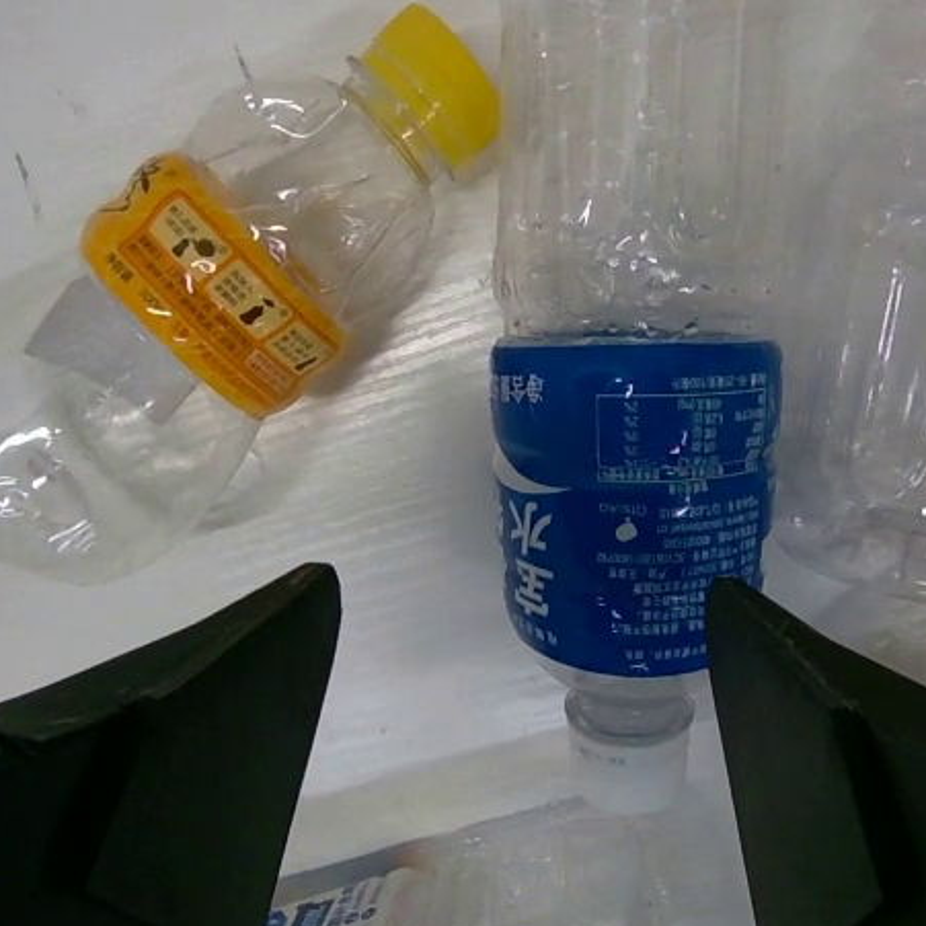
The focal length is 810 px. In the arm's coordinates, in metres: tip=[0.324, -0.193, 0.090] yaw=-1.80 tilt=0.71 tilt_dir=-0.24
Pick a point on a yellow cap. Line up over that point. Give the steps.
Yellow cap: at (419, 60)
Where the gripper would land: (521, 558)
Offset right in the picture ≈ -0.021 m
Offset up in the picture ≈ 0.103 m
Picture right, in the arm's axes = (cos(yaw), sin(yaw)) = (cos(-1.80), sin(-1.80)) = (-0.227, -0.974)
Picture up, in the arm's axes = (-sin(yaw), cos(yaw)) = (0.974, -0.227)
Move = offset right × picture right + offset up × picture up = -0.021 × (-0.227, -0.974) + 0.103 × (0.974, -0.227) = (0.105, -0.003) m
Goal = tip + move = (0.324, -0.193) + (0.105, -0.003) = (0.429, -0.196) m
Length of the move = √(0.105² + (-0.003)²) = 0.105 m
Lined up already (within 0.02 m)? 0.105 ≥ 0.02, so no
